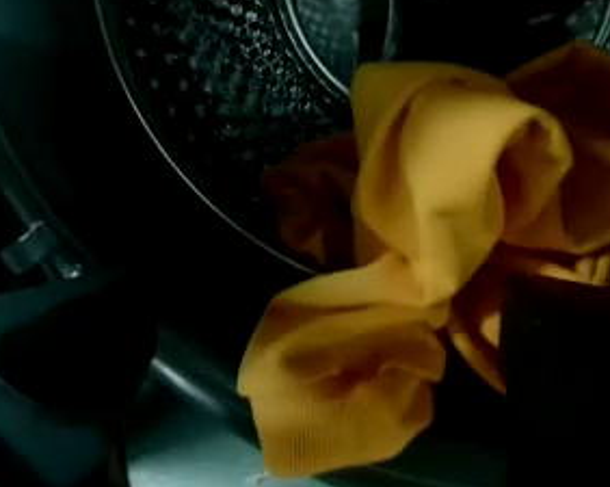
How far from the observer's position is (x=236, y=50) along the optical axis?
1.237 feet

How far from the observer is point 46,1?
0.392 ft

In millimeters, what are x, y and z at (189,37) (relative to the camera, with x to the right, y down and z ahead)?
(-143, -229, 317)

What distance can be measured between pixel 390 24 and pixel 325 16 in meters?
0.113

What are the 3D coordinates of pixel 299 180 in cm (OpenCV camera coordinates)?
(-0.4, -4.6, 24.3)

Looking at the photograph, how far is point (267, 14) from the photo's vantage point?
398 millimetres

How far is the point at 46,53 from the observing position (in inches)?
5.31

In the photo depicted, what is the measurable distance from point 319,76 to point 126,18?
31.2cm

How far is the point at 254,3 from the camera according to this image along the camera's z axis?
375 mm

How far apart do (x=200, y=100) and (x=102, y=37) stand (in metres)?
0.189

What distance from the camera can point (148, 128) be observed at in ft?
0.674

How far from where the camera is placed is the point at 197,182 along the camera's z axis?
228 millimetres

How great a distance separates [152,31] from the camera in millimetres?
278

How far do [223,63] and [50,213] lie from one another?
300mm

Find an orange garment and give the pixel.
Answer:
[442,219]
